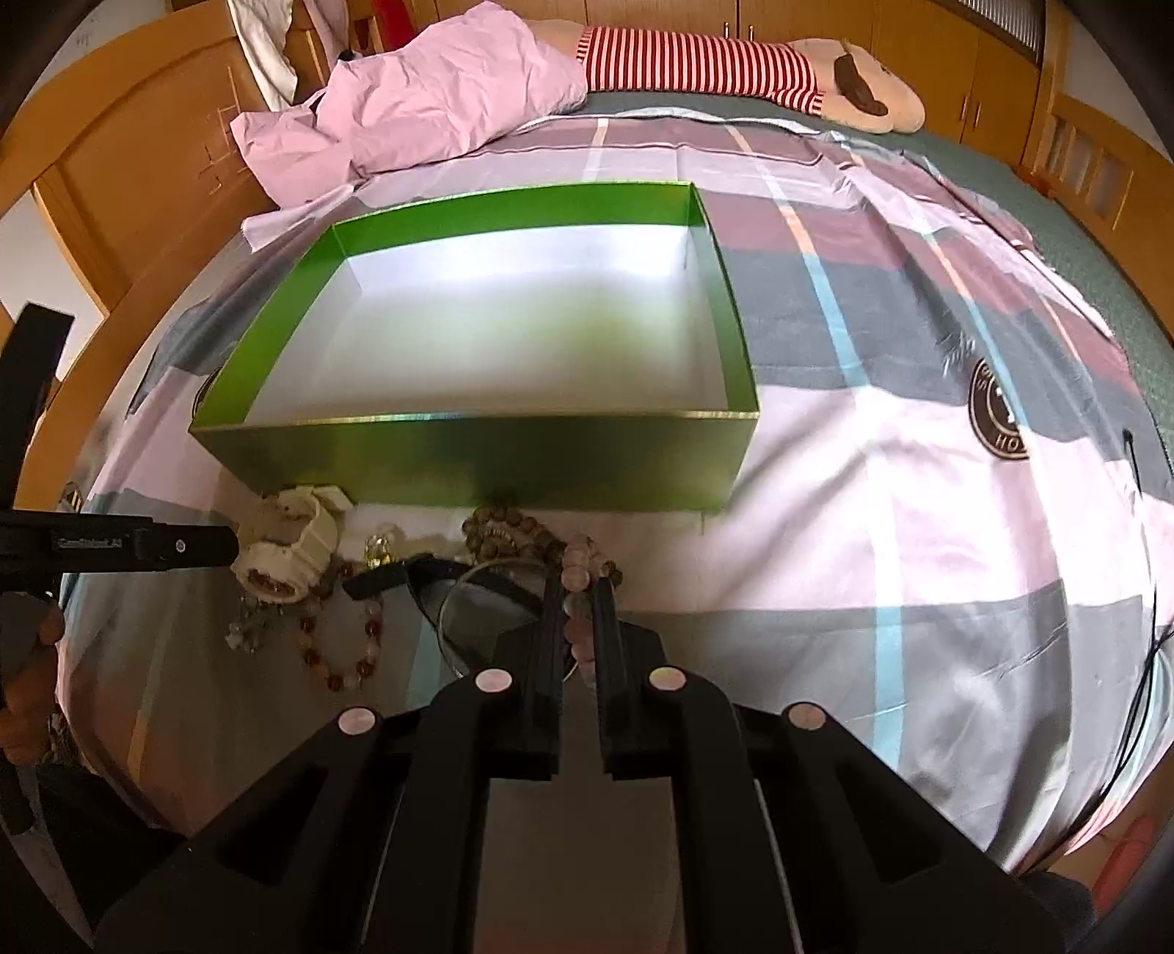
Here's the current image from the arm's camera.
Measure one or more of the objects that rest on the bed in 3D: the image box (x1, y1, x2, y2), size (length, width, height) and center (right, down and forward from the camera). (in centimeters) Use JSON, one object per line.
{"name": "green box", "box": [191, 183, 759, 511], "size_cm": [28.7, 21.4, 7.2], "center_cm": [-7.1, -9.2, 24.2]}

